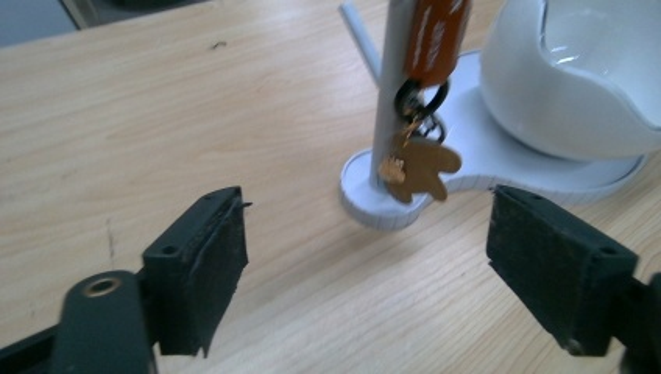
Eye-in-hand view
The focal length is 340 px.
distance from camera to point 47,203 (metres) ... 0.230
point 452,38/point 162,165 farther from lens ... point 162,165
point 459,127 depth from viewpoint (metres) ... 0.258
